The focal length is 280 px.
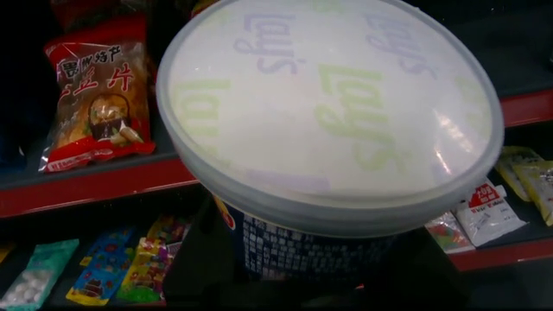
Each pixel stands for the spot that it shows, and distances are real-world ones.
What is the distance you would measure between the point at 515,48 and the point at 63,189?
0.75 meters

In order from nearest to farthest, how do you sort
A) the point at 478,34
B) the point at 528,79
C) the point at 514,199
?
the point at 528,79, the point at 478,34, the point at 514,199

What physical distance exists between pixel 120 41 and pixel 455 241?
79.3 centimetres

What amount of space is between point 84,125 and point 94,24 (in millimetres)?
218

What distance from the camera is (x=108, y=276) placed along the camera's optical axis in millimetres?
733

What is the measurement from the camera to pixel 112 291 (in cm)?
70.4

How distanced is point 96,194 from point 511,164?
0.97 meters

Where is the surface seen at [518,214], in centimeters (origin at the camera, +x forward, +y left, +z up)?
(66.9, -58.0, -12.6)

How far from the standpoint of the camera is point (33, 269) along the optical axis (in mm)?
845

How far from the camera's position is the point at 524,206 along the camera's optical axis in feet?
2.24

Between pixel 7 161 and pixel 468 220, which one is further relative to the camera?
pixel 468 220

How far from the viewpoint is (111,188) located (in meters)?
0.40

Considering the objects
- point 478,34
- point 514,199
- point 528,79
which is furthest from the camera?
point 514,199

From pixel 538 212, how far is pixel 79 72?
101.1 centimetres

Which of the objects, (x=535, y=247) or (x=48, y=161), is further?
(x=535, y=247)

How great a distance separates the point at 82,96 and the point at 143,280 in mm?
482

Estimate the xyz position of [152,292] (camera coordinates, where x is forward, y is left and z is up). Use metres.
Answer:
(0.669, 0.304, -0.315)

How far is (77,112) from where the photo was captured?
1.392 feet

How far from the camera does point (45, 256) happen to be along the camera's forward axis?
0.87 meters

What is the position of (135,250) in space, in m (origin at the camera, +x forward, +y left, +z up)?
(0.779, 0.403, -0.250)

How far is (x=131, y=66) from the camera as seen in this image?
17.48 inches

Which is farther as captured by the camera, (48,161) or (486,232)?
(486,232)

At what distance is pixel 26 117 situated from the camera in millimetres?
559
